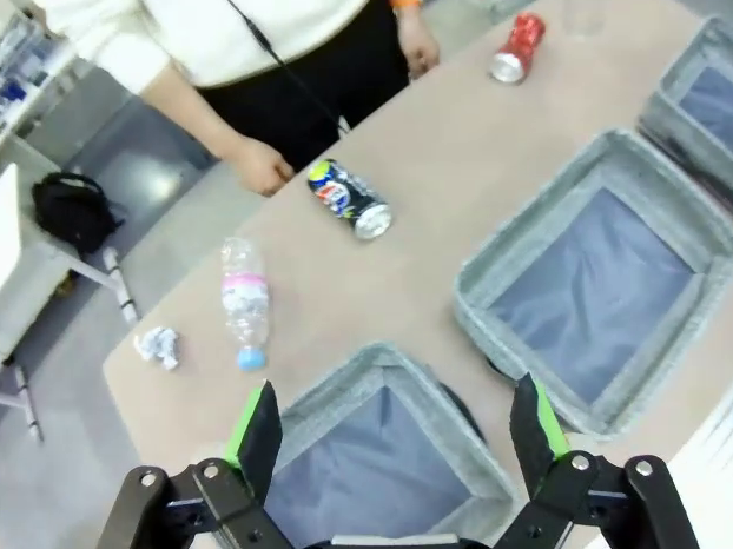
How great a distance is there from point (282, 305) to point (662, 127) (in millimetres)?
542

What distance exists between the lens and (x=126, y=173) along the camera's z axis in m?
2.049

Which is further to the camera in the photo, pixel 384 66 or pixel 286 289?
pixel 384 66

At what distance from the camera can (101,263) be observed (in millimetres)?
1888

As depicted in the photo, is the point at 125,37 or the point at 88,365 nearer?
the point at 125,37

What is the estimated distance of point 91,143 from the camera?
7.456 ft

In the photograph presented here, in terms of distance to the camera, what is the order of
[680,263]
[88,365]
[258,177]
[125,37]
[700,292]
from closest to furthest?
[700,292] < [680,263] < [125,37] < [258,177] < [88,365]

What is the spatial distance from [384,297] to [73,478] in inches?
78.59

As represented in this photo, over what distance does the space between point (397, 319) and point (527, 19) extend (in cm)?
48.3

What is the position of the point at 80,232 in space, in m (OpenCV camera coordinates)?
(-1.406, -0.210, 1.771)

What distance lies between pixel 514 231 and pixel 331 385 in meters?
0.244

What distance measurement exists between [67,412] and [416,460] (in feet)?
6.622

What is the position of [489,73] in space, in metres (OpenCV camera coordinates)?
(0.181, -0.298, 0.568)

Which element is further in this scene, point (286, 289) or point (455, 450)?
point (286, 289)

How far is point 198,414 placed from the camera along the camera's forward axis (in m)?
0.507

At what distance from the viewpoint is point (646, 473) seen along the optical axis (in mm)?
80

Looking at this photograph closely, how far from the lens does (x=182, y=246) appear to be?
1.766 m

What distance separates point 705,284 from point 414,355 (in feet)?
1.151

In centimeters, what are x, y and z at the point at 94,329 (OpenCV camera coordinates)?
(-131.6, 26.0, 177.0)

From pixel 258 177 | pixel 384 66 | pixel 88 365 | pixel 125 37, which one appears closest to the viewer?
pixel 125 37

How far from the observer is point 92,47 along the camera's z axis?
1.473 feet

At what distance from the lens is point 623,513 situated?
7.9cm

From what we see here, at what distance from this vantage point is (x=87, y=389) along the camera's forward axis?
5.464 feet
